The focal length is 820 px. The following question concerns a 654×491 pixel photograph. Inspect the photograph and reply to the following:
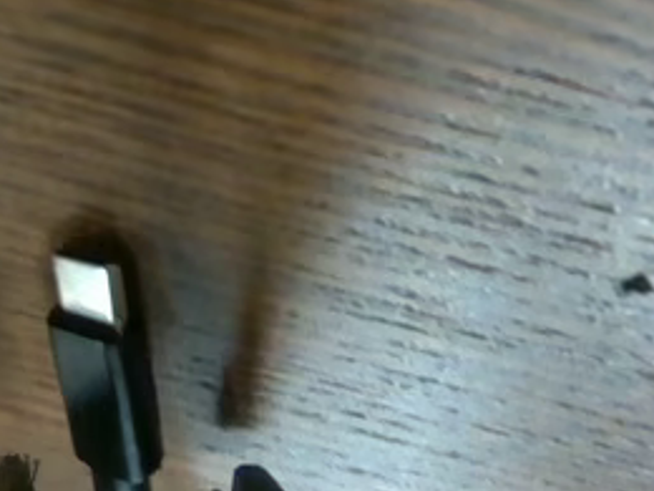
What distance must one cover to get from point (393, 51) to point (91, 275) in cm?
3.6

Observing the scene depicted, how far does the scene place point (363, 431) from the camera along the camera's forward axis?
3.91 inches

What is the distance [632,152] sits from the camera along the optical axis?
74mm

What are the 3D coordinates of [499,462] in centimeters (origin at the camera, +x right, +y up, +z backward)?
(1.9, -2.5, -10.2)

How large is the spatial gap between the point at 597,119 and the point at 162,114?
36 millimetres

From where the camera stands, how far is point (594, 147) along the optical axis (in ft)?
0.242

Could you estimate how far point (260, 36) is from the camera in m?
0.065

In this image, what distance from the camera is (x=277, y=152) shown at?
0.240ft

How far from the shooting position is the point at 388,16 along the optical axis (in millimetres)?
65

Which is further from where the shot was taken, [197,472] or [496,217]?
[197,472]

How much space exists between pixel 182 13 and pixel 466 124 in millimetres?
25

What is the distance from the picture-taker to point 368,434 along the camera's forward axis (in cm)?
10.0

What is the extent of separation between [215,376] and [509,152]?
0.040 meters

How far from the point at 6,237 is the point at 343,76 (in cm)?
3.8

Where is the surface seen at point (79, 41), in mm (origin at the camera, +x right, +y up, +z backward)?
(-20, 17, -65)

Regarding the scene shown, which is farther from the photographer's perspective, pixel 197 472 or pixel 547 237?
pixel 197 472

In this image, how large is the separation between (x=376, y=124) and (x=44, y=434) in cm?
6.0

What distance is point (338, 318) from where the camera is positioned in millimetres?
87

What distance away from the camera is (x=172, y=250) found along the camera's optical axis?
0.263ft

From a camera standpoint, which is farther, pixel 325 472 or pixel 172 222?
pixel 325 472

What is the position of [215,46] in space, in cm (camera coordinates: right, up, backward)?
(-0.9, 1.6, -6.6)
